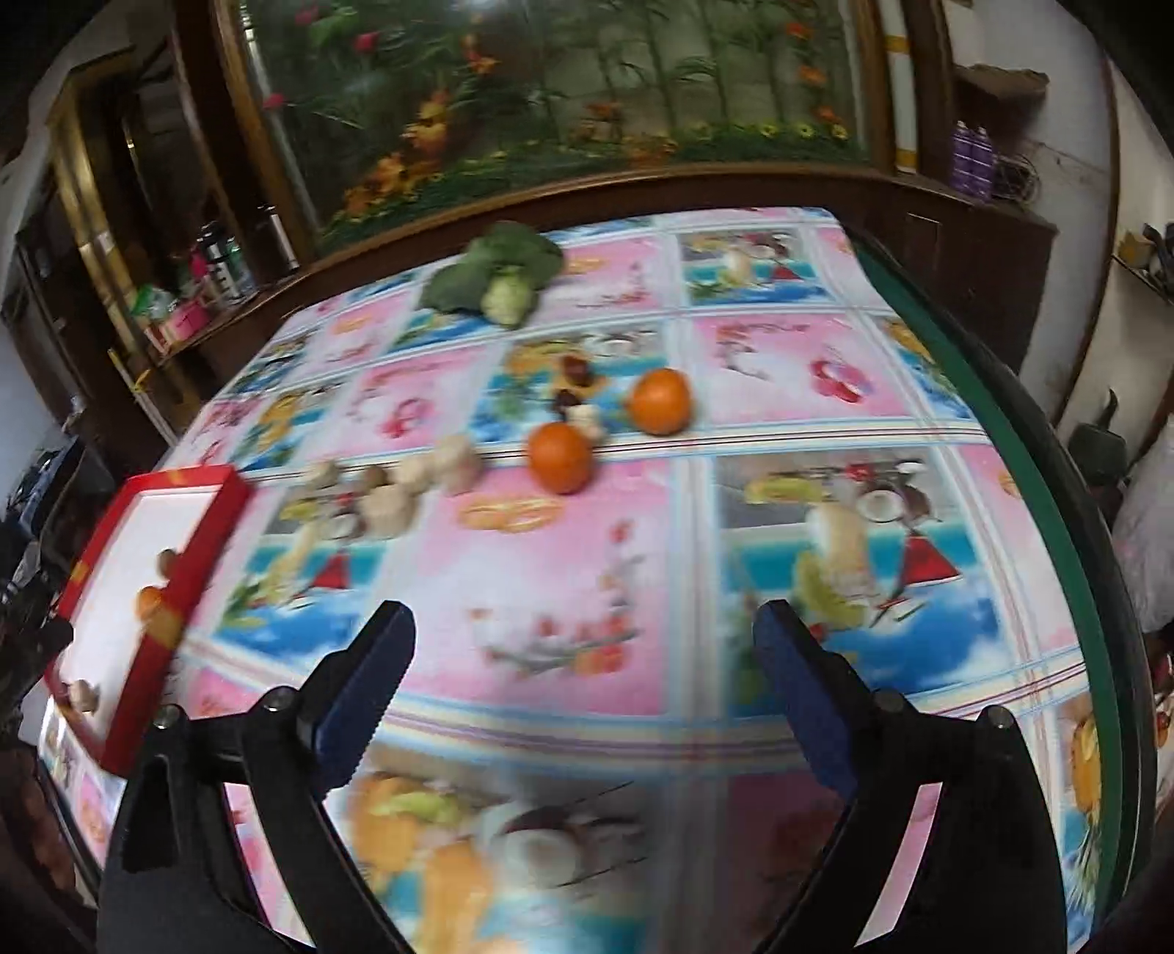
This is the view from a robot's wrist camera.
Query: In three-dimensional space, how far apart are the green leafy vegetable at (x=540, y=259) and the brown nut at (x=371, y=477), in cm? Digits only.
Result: 24
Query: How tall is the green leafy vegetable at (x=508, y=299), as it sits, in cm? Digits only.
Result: 4
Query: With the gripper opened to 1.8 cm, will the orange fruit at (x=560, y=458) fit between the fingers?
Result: no
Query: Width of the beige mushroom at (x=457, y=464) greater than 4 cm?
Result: no
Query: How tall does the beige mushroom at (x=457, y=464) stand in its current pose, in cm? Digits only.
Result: 3
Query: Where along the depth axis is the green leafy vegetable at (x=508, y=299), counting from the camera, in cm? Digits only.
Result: 34
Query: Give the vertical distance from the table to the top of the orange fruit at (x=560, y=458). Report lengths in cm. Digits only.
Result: 3
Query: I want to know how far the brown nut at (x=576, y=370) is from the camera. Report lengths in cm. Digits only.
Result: 27
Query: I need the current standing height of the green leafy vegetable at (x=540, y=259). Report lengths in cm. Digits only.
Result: 8
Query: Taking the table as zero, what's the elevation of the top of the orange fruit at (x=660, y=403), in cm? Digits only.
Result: 3
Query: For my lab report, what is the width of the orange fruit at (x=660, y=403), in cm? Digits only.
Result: 3
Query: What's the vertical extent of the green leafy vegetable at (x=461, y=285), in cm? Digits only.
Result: 5
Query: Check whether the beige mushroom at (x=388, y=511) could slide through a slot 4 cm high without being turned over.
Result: yes
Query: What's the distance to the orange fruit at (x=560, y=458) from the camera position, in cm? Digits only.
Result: 20
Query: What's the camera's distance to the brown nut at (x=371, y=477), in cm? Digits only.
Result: 23
